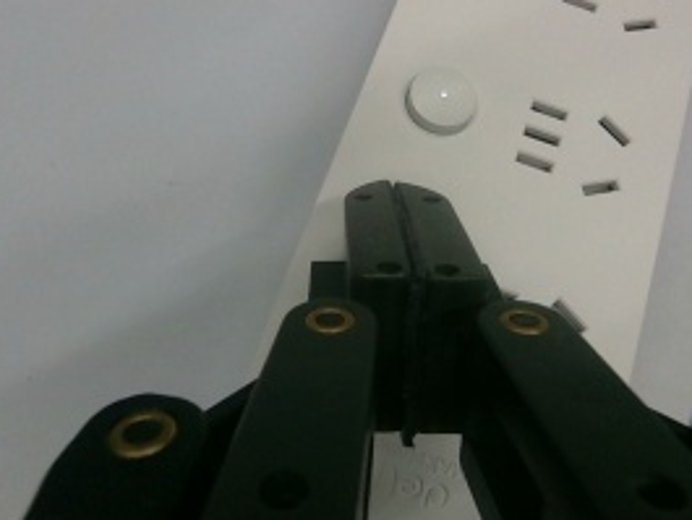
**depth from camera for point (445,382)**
0.082 meters

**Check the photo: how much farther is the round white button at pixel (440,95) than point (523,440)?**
0.054 meters

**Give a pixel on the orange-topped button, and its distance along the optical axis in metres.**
not in this picture

